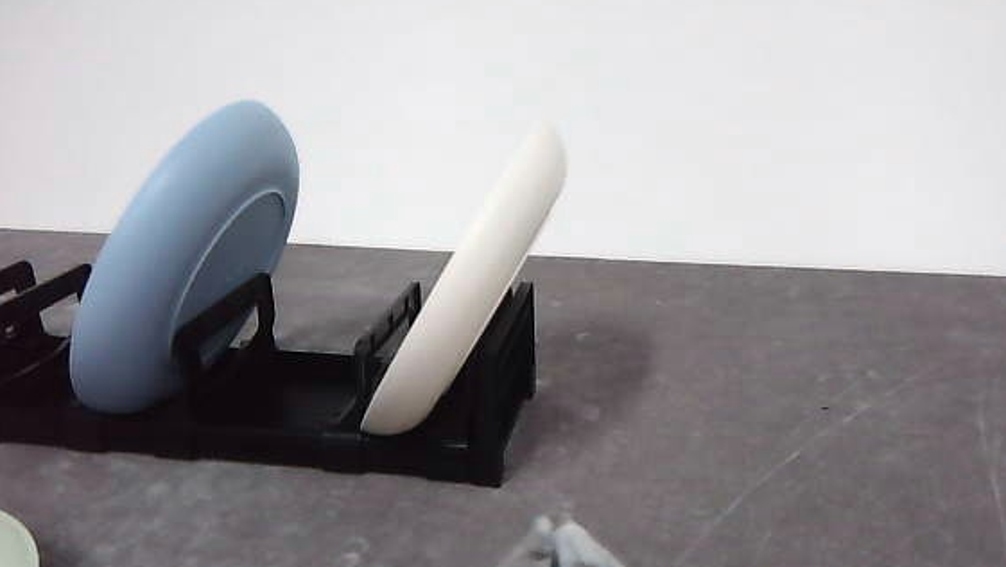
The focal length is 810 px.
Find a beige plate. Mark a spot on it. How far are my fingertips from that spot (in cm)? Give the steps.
Where the fingertips would meet: at (555, 546), depth ≈ 13.4 cm
Beige plate: at (472, 305), depth ≈ 37.5 cm
Ahead = object depth - fingertip depth = 37.5 - 13.4 = 24.1 cm
Right of the fingertips ≈ -3.9 cm
Down from the fingertips ≈ -6.5 cm
Straight-line distance = sqrt(ahead^2 + right^2 + down^2) = sqrt(24.1^2 + (-3.9)^2 + (-6.5)^2) = 25.3 cm
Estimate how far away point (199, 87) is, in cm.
78.5
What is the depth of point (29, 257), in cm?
78.1
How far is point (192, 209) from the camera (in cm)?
39.0
